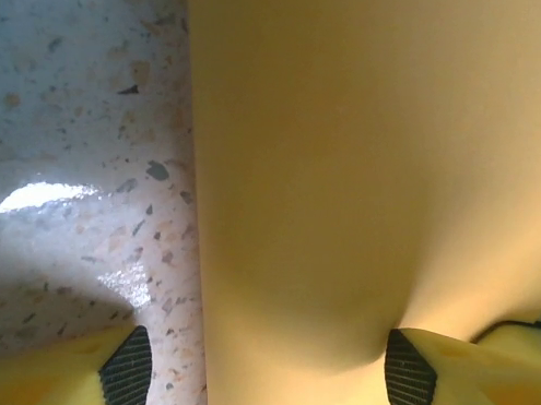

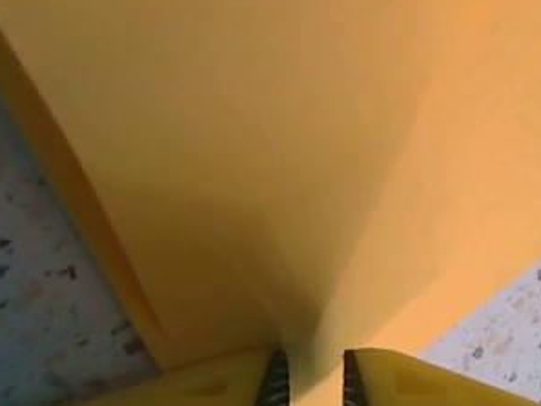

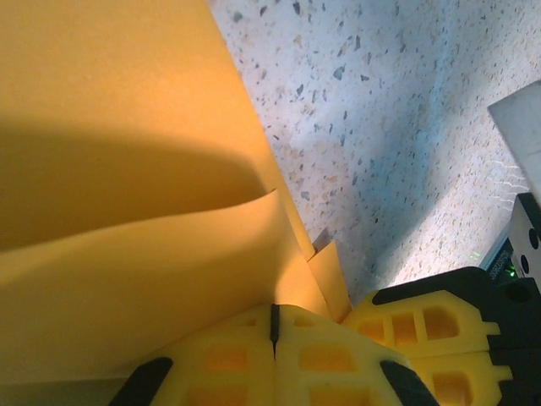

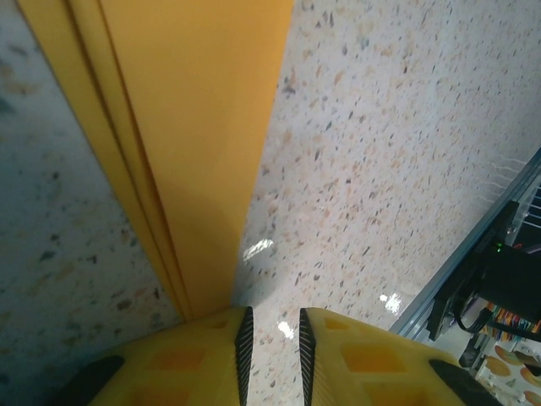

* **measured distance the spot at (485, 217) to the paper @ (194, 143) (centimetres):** 34.5
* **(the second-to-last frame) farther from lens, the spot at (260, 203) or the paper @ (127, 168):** spot at (260, 203)
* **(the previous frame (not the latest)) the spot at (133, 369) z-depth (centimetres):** 6.7
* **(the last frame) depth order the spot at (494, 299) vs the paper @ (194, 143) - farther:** spot at (494, 299)
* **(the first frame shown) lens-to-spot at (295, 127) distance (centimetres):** 6.9
